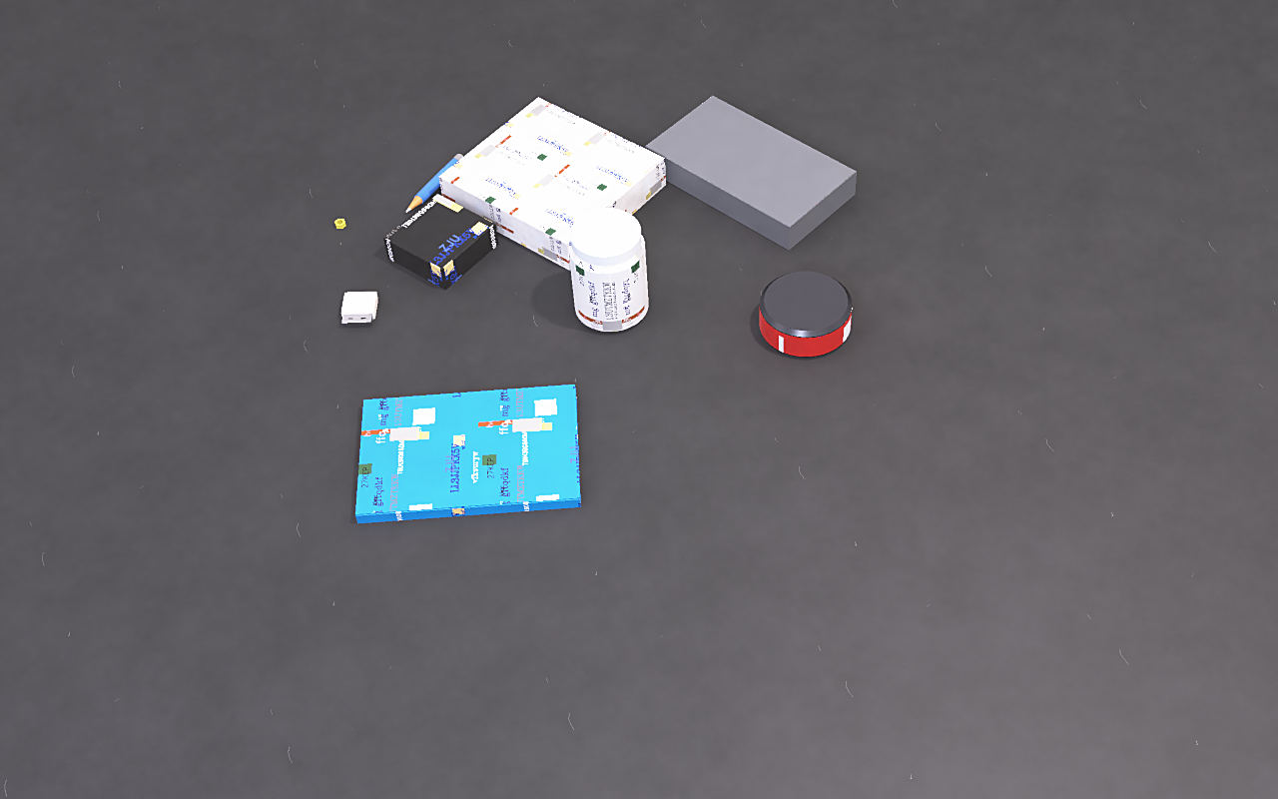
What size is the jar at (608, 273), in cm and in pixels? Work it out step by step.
Real size ≈ 11.4 cm
Edge pixels: (604, 209), (612, 330)
Apparent size = √((612 − 604)² + (330 − 209)²) = 121 px
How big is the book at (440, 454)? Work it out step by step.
Real size ≈ 19.2 cm
Edge pixels: (359, 461), (577, 445)
Apparent size = √((577 − 359)² + (461 − 445)²) = 219 px
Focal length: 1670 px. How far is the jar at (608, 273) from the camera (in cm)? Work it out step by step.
Depth = focal length × real size / apparent size = 1670 × 11.4 / 121 = 157.3 cm
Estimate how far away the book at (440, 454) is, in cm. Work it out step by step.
Depth = focal length × real size / apparent size = 1670 × 19.2 / 219 = 146.4 cm
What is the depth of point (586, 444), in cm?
147.8
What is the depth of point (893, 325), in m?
1.556
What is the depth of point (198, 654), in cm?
135.2
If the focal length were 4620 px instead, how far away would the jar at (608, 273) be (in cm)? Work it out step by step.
Depth = focal length × real size / apparent size = 4620 × 11.4 / 121 = 435.3 cm
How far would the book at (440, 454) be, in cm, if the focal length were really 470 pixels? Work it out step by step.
Depth = focal length × real size / apparent size = 470 × 19.2 / 219 = 41.2 cm
